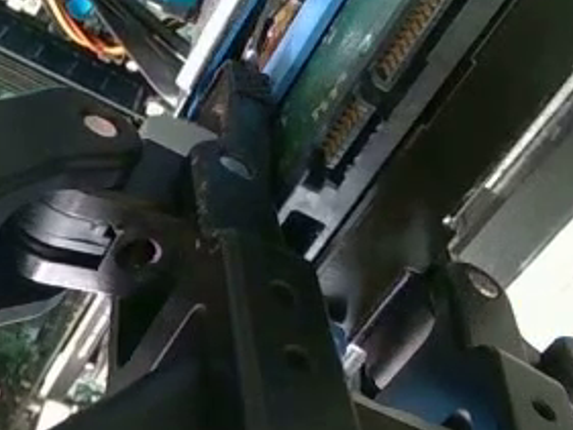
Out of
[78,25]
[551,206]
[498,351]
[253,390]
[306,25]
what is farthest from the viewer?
[78,25]

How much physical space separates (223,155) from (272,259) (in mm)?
31

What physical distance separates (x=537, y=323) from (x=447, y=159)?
14.41 inches

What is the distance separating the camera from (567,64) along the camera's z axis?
121mm

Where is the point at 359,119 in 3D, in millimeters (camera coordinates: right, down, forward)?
(11, -15, 127)

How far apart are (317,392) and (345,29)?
0.078 meters

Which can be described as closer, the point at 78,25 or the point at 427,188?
the point at 427,188

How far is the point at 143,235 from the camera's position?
0.108 metres

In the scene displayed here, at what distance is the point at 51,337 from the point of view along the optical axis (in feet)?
1.295

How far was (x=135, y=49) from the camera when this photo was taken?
282 millimetres

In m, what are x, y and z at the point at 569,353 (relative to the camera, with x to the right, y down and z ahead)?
(0.041, 0.020, 0.119)

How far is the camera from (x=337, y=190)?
0.431 feet

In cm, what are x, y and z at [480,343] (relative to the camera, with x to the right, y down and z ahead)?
(2.6, 1.7, 10.9)

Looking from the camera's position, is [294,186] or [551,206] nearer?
[294,186]

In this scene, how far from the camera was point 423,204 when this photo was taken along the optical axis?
0.131 m

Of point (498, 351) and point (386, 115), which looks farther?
point (386, 115)

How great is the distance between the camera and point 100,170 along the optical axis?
10.5 centimetres

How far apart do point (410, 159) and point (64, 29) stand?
21.1cm

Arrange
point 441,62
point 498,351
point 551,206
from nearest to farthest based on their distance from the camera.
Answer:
point 498,351 < point 441,62 < point 551,206

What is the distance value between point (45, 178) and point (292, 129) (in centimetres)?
5.7

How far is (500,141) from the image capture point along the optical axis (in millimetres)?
126

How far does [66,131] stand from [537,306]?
40.0 centimetres

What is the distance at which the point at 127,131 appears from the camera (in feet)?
0.365
